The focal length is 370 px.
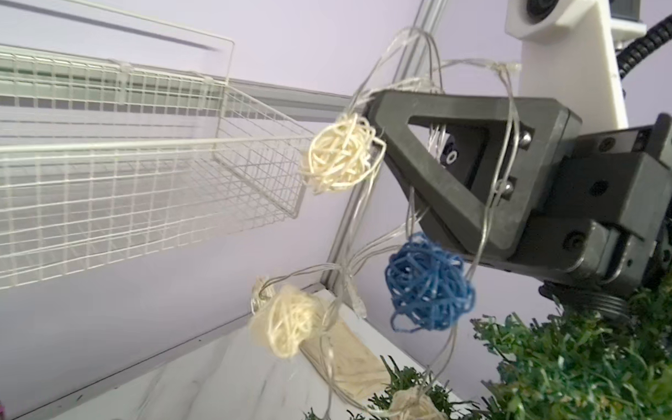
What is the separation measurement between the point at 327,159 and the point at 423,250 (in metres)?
0.049

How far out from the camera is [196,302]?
1.882ft

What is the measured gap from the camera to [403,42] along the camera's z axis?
697mm

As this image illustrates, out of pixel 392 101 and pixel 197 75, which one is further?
pixel 197 75

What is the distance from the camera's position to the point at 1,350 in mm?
348

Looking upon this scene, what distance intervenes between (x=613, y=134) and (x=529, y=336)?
0.284 feet

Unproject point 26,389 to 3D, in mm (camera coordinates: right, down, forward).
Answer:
(-380, 206, 389)

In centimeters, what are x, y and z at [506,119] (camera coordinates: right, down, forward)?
(6.9, -3.5, 17.1)

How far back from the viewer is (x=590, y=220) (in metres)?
0.151

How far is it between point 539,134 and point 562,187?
23mm

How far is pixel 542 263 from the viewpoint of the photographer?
0.518 feet

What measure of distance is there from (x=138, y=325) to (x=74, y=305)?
0.359 feet

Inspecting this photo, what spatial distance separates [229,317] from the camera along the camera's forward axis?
668 millimetres

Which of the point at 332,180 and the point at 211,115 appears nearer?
the point at 332,180

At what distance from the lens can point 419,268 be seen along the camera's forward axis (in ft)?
0.432

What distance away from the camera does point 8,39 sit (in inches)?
10.02

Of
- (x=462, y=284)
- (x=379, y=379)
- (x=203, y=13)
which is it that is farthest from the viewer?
(x=379, y=379)

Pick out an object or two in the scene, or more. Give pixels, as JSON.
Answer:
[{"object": "string lights", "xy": [429, 283]}]
